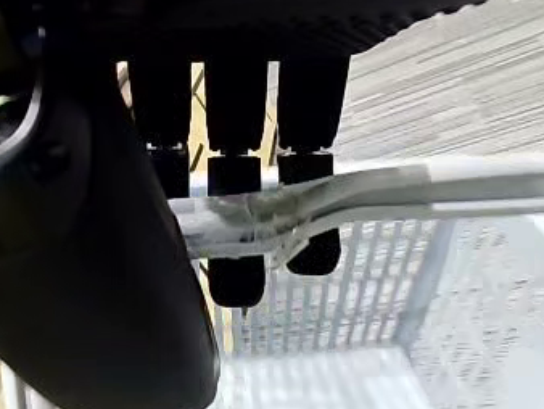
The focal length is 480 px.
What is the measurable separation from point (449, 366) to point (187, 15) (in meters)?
0.374

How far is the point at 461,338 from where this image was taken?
1.198 ft

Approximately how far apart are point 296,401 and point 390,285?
12.5cm

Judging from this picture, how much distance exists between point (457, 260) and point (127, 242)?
33.2 cm

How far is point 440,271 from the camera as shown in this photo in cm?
39.1

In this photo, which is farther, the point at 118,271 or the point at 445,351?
the point at 445,351

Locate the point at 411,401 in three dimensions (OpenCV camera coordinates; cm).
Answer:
(10.9, 15.8, 41.1)

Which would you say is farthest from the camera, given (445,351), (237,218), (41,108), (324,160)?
(445,351)

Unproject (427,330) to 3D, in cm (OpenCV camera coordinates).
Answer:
(12.1, 10.0, 41.0)

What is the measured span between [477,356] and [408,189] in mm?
293

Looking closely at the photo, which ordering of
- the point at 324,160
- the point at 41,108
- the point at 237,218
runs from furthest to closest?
the point at 324,160 > the point at 237,218 > the point at 41,108

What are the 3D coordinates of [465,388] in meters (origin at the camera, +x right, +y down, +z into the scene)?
(0.133, 0.129, 0.364)

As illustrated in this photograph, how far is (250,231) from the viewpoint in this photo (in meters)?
0.099

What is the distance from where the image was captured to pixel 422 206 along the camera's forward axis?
101 millimetres

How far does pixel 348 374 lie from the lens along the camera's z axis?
1.426 feet

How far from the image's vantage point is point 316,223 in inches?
3.96

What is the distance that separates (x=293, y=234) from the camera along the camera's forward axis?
3.93 inches

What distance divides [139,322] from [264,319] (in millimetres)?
366

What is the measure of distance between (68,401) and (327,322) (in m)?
0.378

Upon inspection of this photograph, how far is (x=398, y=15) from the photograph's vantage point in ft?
0.243

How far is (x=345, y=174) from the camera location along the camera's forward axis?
0.104m

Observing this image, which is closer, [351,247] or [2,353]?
[2,353]

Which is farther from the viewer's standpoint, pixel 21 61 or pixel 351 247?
pixel 351 247
